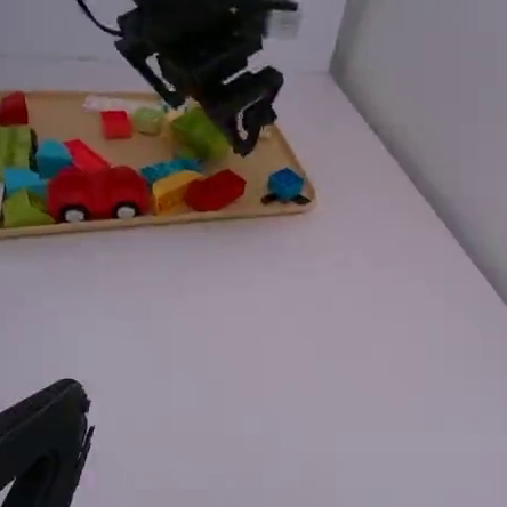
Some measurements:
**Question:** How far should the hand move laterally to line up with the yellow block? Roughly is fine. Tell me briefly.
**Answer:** Estimate: 14 centimetres to the left.

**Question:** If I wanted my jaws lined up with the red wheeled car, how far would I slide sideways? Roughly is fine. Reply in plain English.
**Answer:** Roughly 19 centimetres to the left for the red wheeled car.

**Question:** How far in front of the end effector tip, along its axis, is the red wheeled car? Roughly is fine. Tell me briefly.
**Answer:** Something like 35 centimetres.

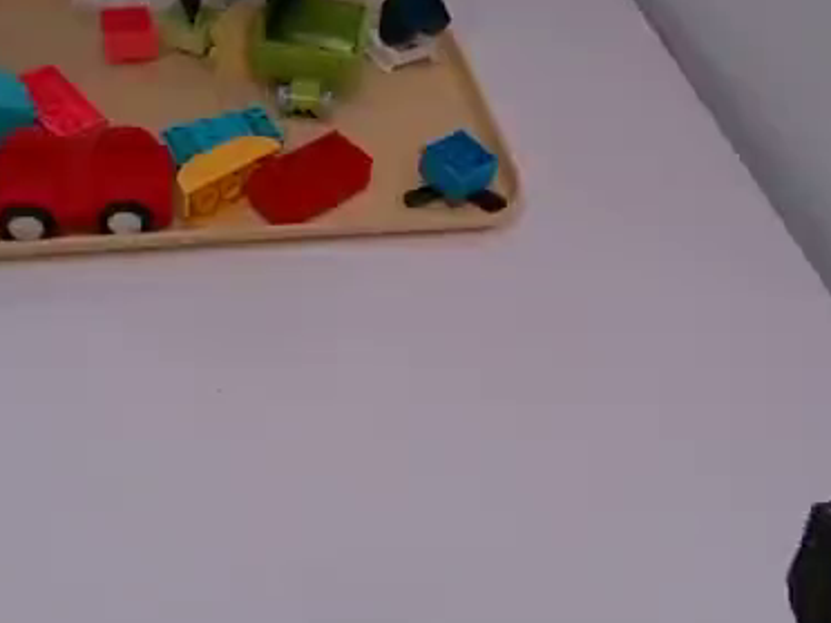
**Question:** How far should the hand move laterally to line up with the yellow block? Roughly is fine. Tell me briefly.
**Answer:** Estimate: 9 centimetres to the left.

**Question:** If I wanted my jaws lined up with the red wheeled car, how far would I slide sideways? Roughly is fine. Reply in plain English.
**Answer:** Roughly 14 centimetres to the left for the red wheeled car.

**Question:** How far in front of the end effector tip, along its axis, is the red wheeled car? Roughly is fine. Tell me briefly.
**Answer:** Something like 34 centimetres.

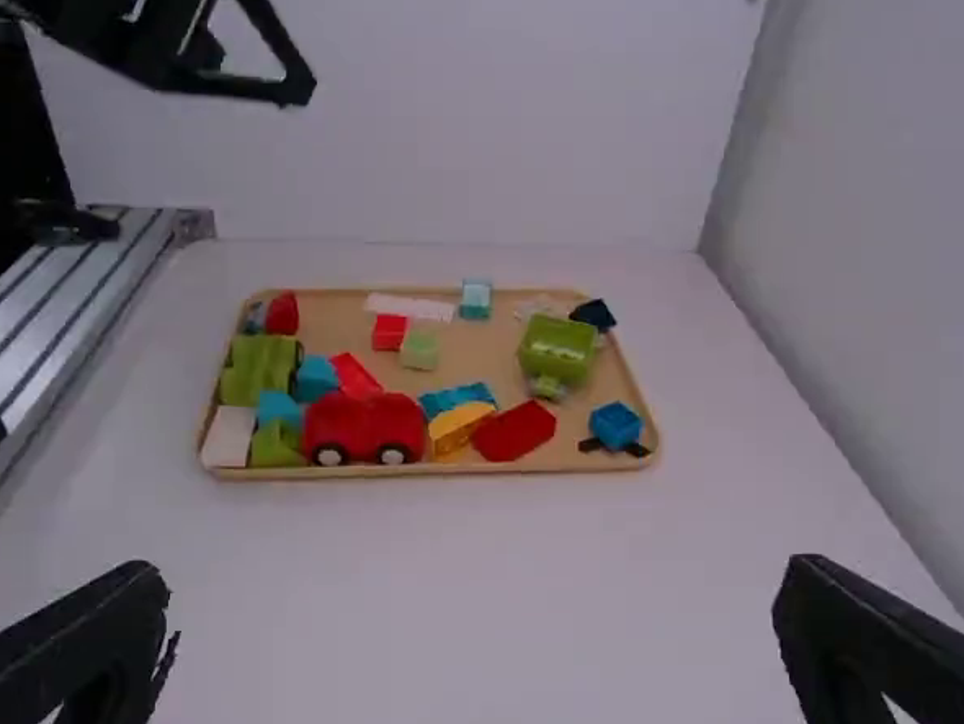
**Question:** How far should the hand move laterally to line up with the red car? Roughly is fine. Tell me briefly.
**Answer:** Estimate: 7 centimetres to the left.

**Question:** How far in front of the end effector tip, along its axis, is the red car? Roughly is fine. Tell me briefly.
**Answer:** Something like 35 centimetres.

